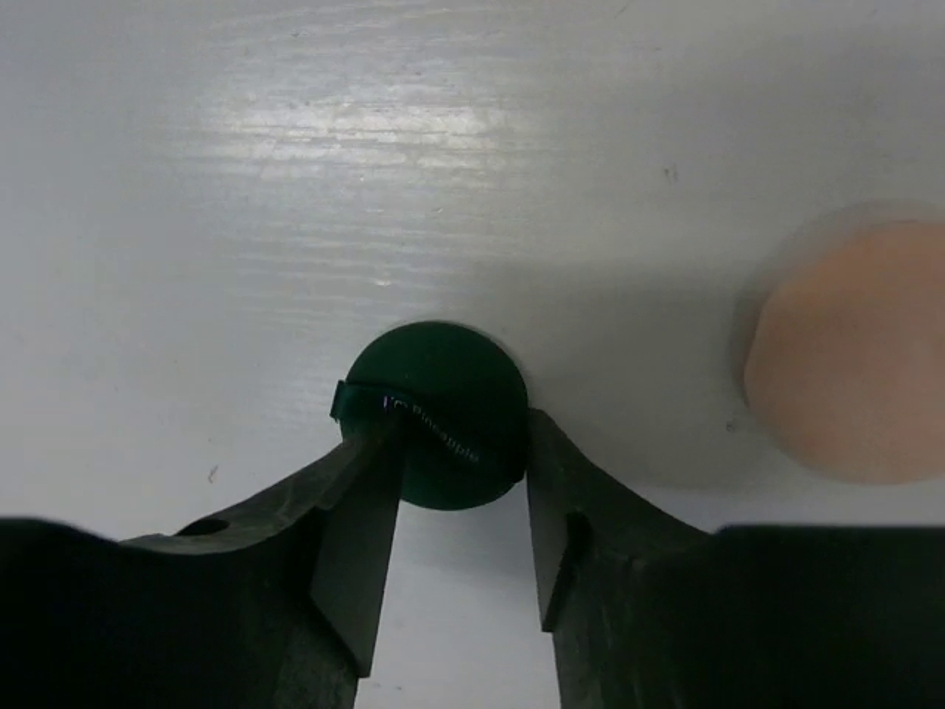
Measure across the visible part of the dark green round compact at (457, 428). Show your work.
Physical size ≈ 5.2 cm
Endpoints: (375, 340), (512, 487)
Size in pixels = √((512 - 375)² + (487 - 340)²) = 201 px
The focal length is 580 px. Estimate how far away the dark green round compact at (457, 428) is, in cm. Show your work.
Distance from the camera = focal length × physical size / size in pixels = 580 × 5.2 / 201 = 15.0 cm
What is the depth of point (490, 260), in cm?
14.0
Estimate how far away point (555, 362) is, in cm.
14.5
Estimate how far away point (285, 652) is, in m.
0.067
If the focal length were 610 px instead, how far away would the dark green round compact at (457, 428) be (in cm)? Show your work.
Distance from the camera = focal length × physical size / size in pixels = 610 × 5.2 / 201 = 15.8 cm
